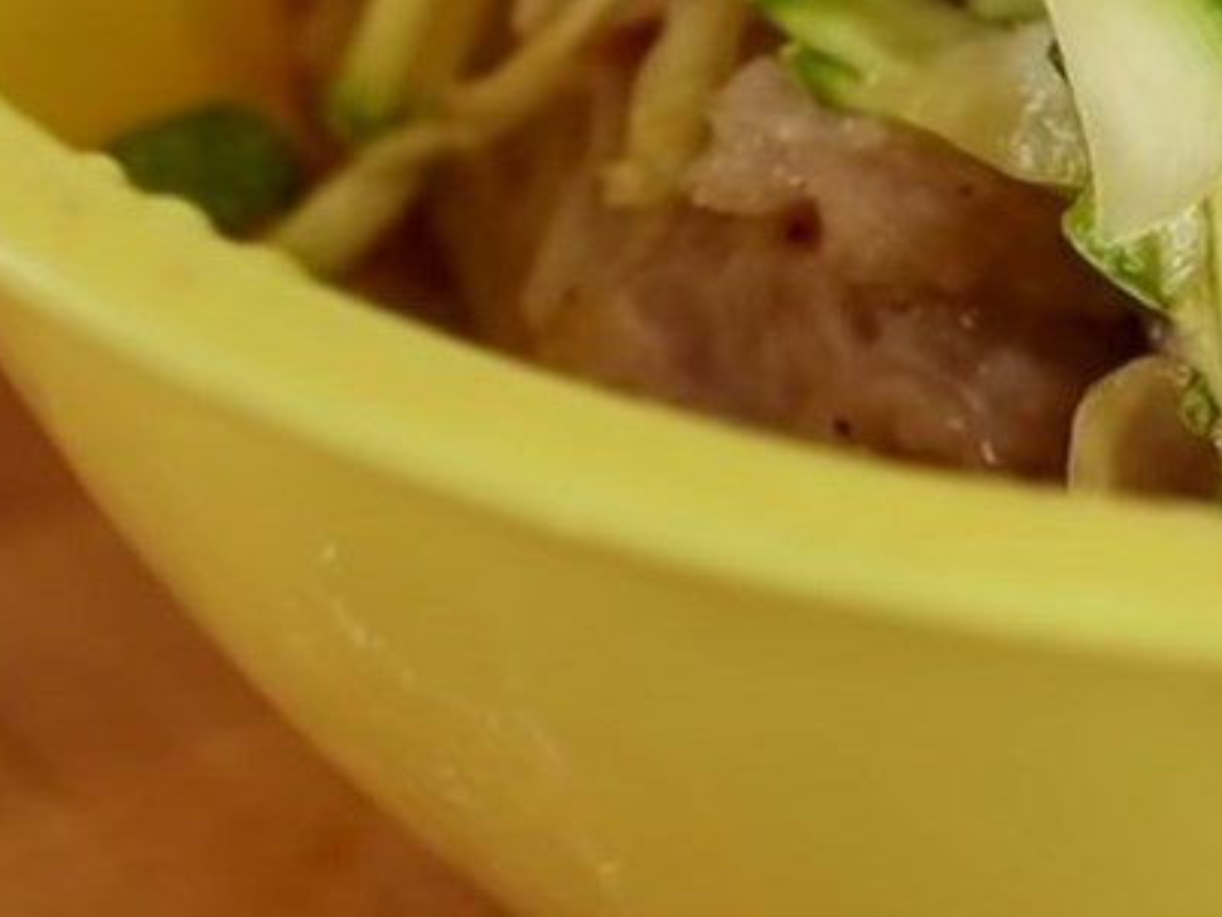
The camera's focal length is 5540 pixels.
depth to the chopped green vegetable at (x=216, y=164)	41.9 cm.
